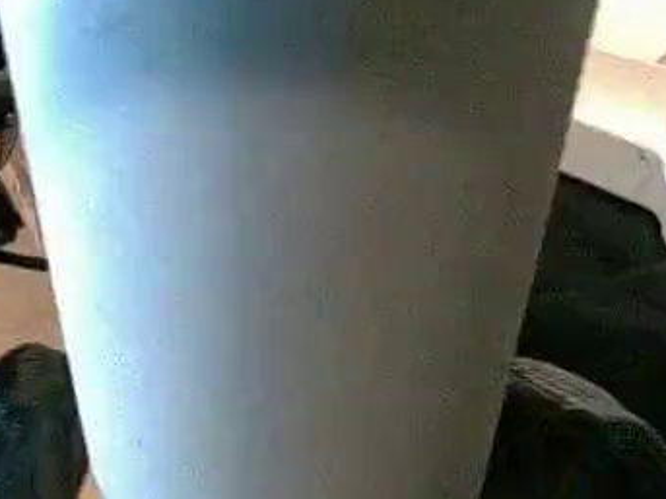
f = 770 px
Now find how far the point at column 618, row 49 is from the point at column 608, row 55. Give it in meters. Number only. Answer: 0.015
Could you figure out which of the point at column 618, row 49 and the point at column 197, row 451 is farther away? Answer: point at column 618, row 49
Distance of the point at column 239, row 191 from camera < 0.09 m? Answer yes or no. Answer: Yes.
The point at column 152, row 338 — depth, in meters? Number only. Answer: 0.054
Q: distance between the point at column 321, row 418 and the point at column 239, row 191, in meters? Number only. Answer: 0.019
